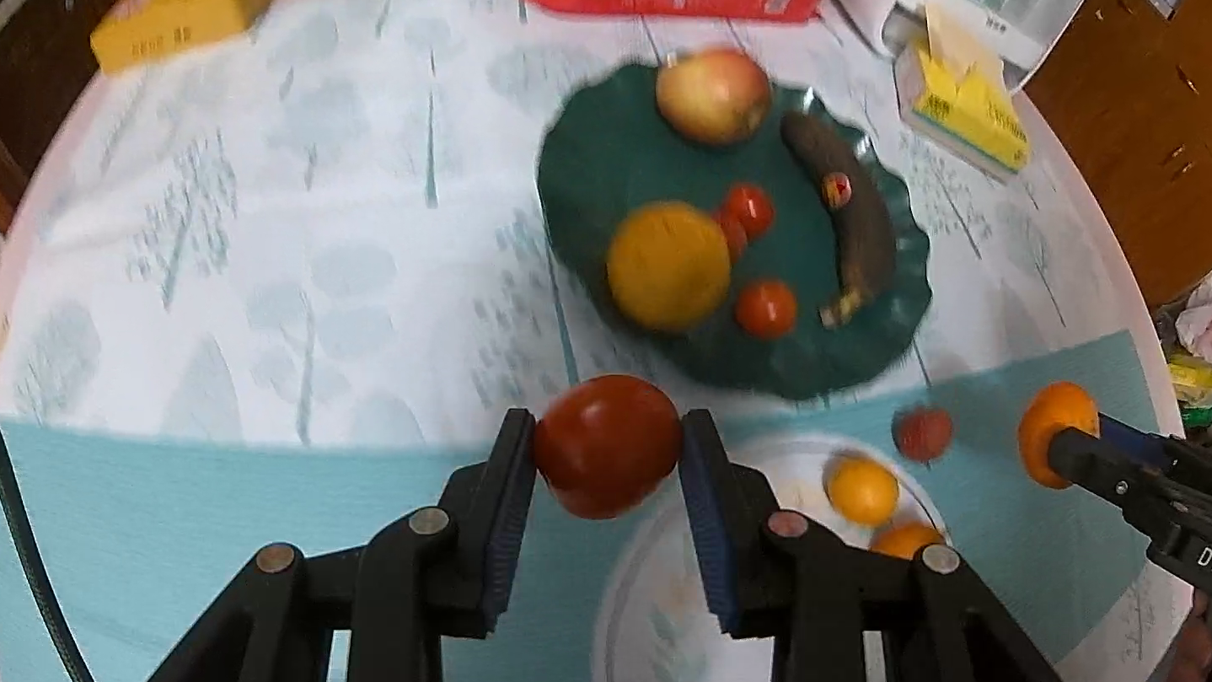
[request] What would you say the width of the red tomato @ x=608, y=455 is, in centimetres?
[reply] 3.3 centimetres.
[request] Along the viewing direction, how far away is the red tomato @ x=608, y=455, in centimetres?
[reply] 10.5 centimetres.
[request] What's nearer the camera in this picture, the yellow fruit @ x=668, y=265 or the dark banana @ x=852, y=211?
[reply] The yellow fruit.
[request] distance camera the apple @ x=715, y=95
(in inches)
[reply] 10.7 inches.
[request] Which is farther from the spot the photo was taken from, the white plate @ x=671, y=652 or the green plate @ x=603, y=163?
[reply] The green plate.
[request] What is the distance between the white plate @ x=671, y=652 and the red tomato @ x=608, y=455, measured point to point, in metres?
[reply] 0.145 metres.
